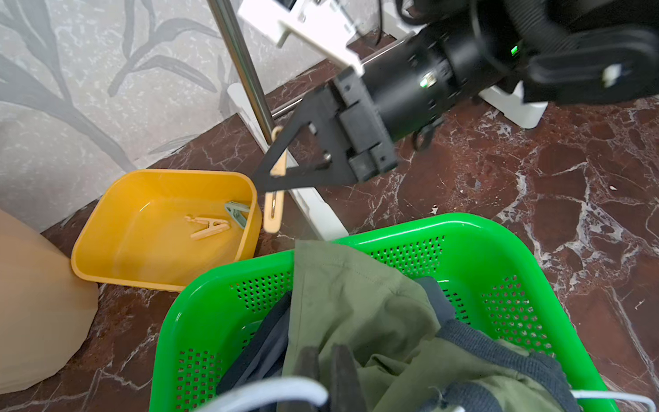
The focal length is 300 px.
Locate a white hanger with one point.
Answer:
(253, 397)

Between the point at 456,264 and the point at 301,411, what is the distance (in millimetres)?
329

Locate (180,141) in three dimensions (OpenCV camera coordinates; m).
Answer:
(-0.294, -0.120, 0.579)

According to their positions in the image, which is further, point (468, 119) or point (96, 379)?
point (468, 119)

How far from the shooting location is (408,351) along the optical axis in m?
0.277

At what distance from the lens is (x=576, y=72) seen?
150mm

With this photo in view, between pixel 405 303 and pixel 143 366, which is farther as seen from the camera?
pixel 143 366

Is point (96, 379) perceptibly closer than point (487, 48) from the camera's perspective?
No

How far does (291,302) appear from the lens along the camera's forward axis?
0.988ft

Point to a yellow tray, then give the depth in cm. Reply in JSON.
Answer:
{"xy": [110, 224], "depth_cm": 44.7}

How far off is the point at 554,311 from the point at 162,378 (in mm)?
357

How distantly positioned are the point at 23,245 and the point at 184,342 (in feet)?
0.692

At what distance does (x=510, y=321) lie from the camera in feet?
1.024

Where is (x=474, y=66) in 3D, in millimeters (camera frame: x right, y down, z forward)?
(92, -83, 187)

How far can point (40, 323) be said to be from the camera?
33.8cm

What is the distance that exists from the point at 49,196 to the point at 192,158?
0.237 m

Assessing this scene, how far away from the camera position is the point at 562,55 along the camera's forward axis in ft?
0.492

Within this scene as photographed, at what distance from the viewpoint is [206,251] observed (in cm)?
44.4

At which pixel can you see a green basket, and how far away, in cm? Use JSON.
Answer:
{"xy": [455, 228], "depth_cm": 31.8}

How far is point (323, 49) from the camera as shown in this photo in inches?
7.72
